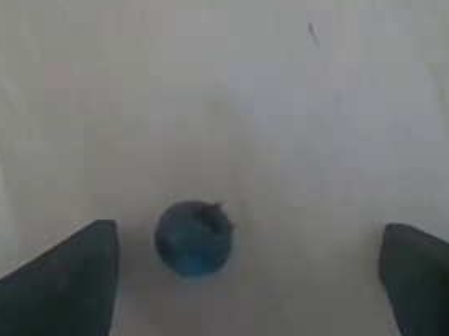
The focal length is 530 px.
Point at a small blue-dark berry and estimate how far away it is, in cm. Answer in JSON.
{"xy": [194, 238], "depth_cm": 10.1}
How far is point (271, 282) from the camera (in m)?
0.10
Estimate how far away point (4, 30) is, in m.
0.11
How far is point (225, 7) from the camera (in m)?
0.11
